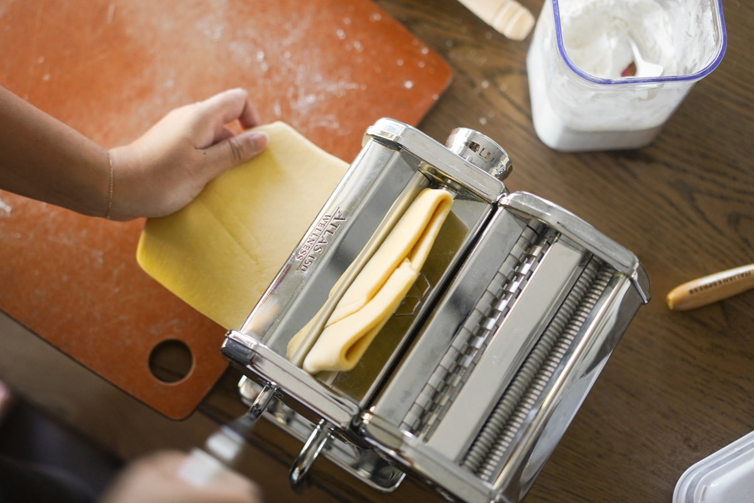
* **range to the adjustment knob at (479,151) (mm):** 413
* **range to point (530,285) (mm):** 366
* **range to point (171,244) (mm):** 516
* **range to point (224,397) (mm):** 549
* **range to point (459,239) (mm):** 392
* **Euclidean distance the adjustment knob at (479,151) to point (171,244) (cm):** 27.0
